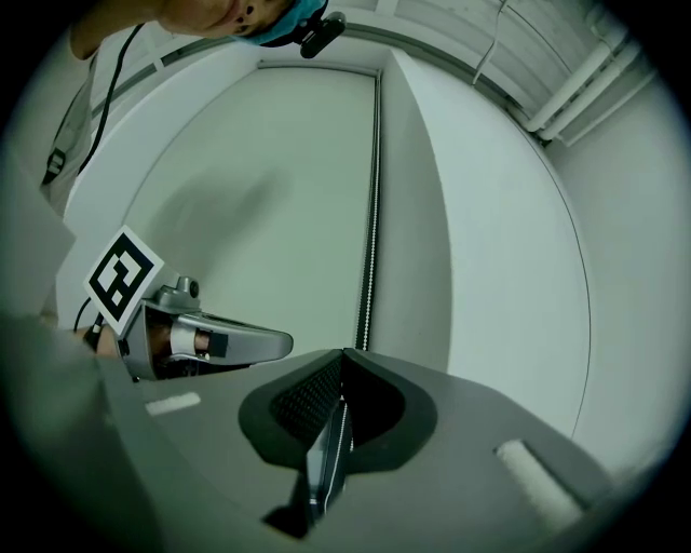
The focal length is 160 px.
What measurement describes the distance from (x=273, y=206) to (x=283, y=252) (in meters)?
0.105

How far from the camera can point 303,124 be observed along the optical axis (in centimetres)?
39.6

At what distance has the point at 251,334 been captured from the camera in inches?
4.74

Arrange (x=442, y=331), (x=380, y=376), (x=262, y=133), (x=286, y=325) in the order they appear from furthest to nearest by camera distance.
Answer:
(x=262, y=133), (x=286, y=325), (x=442, y=331), (x=380, y=376)

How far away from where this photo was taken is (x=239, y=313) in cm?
24.6

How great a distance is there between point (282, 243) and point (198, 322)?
0.217 metres

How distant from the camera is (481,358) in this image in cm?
10.7

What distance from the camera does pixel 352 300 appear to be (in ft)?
0.960

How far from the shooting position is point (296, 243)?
0.297m

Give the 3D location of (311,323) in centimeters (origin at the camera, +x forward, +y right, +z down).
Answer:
(26.8, -6.1, 8.7)

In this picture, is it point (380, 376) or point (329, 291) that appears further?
point (329, 291)

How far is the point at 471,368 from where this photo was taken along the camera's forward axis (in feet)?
0.340

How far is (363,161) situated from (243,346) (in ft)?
1.526

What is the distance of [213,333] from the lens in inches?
3.97

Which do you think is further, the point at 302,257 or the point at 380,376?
the point at 302,257

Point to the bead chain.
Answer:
(374,215)

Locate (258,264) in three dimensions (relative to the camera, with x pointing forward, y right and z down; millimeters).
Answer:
(274, -161, -15)

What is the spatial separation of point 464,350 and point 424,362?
44 mm
